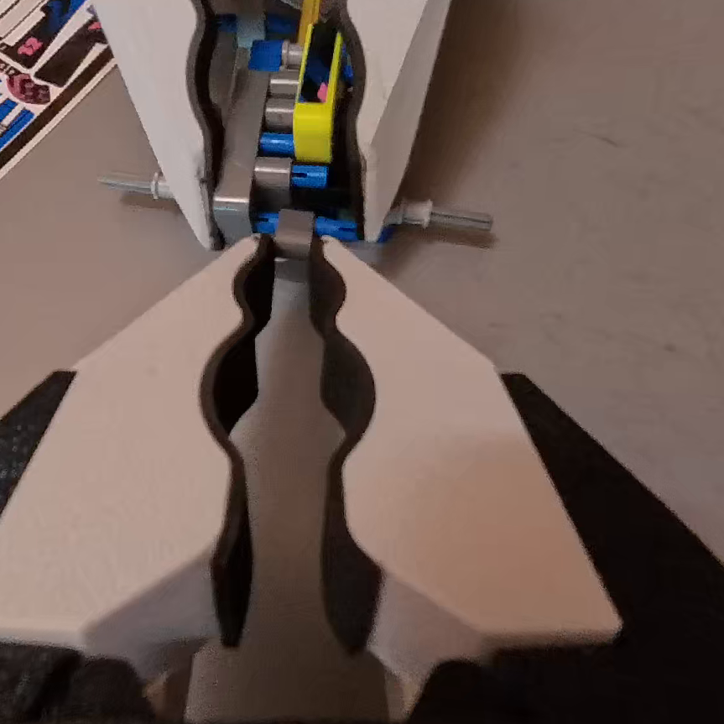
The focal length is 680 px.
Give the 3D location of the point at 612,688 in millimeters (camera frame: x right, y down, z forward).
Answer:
(21, 28, 65)

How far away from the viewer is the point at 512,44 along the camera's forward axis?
20.9cm

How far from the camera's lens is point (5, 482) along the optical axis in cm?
7.6

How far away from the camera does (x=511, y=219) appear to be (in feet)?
0.616

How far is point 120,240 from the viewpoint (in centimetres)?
17.7

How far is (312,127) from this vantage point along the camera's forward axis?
0.473 ft

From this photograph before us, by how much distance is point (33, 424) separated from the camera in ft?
0.274

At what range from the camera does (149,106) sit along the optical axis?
0.135 m

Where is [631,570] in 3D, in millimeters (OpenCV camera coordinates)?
(27, 21, 75)

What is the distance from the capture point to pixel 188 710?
14.2cm

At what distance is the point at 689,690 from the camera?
6.6 cm
